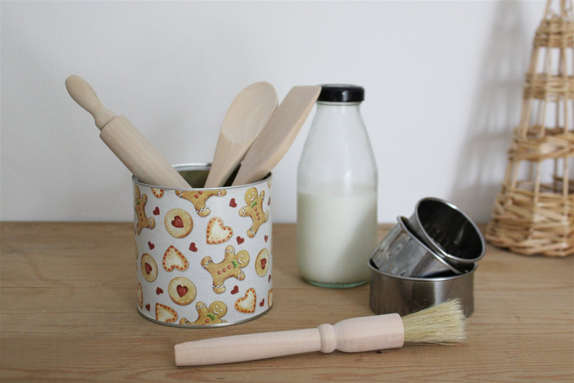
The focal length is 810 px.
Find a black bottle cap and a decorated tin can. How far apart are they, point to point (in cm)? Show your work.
Black bottle cap: pixel (341, 93), depth ≈ 65.1 cm
Decorated tin can: pixel (203, 251), depth ≈ 59.0 cm
Difference in the image plane ≈ 16.0 cm
Depth difference = 65.1 - 59.0 = 6.1 cm
Straight-line distance = √(difference in the image plane² + depth difference²) = √(16.0² + 6.1²) = 17.1 cm
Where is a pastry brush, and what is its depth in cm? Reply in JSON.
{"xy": [333, 336], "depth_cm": 56.3}
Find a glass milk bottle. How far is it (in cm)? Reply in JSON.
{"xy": [336, 193], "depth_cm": 68.7}
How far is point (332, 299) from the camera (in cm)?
66.4
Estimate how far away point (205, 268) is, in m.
0.593
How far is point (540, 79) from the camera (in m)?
0.779
